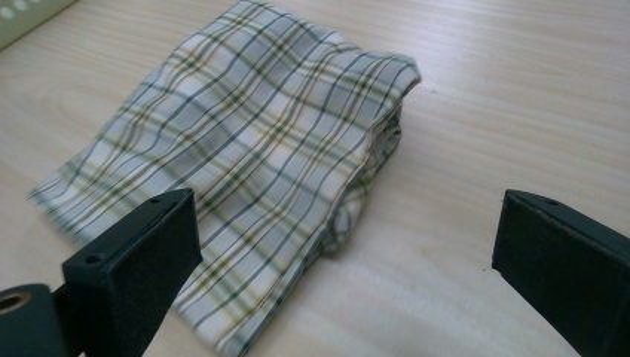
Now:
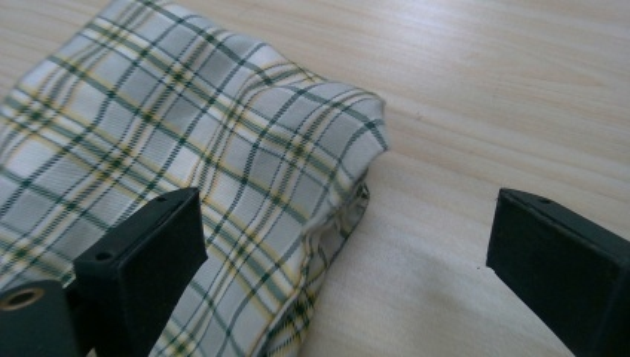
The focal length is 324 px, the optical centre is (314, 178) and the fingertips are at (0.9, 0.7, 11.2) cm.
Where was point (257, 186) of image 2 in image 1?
[332, 111]
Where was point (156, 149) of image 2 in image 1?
[262, 92]
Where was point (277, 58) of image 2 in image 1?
[343, 40]
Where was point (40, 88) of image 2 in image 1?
[194, 49]
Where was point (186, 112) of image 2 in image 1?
[283, 70]
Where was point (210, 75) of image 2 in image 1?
[299, 48]
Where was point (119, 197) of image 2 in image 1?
[237, 119]
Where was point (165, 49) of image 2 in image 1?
[273, 31]
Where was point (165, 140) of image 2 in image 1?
[268, 87]
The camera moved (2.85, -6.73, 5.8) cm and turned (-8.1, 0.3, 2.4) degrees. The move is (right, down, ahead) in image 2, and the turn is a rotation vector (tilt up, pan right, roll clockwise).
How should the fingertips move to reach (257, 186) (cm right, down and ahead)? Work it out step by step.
Same point in image 1: (332, 111)
Lens distortion: small
With the camera's turn undone = (332, 111) rotated by (8.1, -0.3, -2.4) degrees = (327, 61)
Parallax in y = 61 − 186 = -125 px
Pixels from centre = 61 − 178 = -117 px
Depth = (focal length × move down − pixels from centre × move ahead) / parallax = (324 × (-6.73) − (-117) × 5.8) / (-125) = (-2180.52 − (-678.6)) / (-125) = -1501.92 / (-125) = 12.0 cm
Right of the camera = (x − centre x) × depth / focal length = (257 − 314) × 12.0 / 324 = -2.1 cm
Down from the camera = (y − centre y) × depth / focal length = (186 − 178) × 12.0 / 324 = 0.3 cm
From the fingertips = (right, down, depth) − fingertips = (-2.1, 0.3, 12.0) − (0.9, 0.7, 11.2) = (-3.0, -0.4, 0.8) cm
Between the fingers? maybe
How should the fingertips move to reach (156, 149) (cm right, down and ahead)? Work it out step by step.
Same point in image 1: (262, 92)
Lens distortion: small
With the camera's turn undone = (262, 92) rotated by (8.1, -0.3, -2.4) degrees = (253, 43)
Parallax in y = 43 − 149 = -106 px
Pixels from centre = 43 − 178 = -135 px
Depth = (focal length × move down − pixels from centre × move ahead) / parallax = (324 × (-6.73) − (-135) × 5.8) / (-106) = (-2180.52 − (-783)) / (-106) = -1397.52 / (-106) = 13.2 cm
Right of the camera = (x − centre x) × depth / focal length = (156 − 314) × 13.2 / 324 = -6.4 cm
Down from the camera = (y − centre y) × depth / focal length = (149 − 178) × 13.2 / 324 = -1.2 cm
From the fingertips = (right, down, depth) − fingertips = (-6.4, -1.2, 13.2) − (0.9, 0.7, 11.2) = (-7.3, -1.9, 2.0) cm
Between the fingers? no
